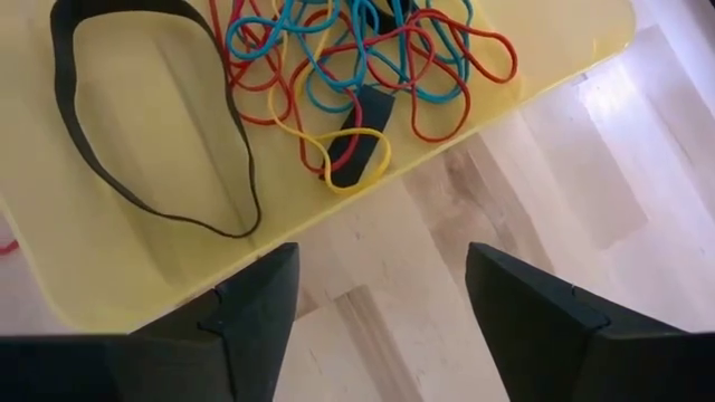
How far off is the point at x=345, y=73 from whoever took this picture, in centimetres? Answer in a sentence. In this image, the depth of the point at x=345, y=73 is roughly 20.4 centimetres.
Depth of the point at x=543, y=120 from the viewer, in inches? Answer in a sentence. The camera sees the point at x=543, y=120 at a depth of 8.7 inches.
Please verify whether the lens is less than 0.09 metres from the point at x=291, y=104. No
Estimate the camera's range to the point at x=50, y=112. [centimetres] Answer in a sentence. In this image, the depth of the point at x=50, y=112 is roughly 17.7 centimetres.
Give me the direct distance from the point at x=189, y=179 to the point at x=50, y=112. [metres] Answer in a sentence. The Euclidean distance from the point at x=189, y=179 to the point at x=50, y=112 measures 0.074 metres.
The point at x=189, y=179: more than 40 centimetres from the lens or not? No
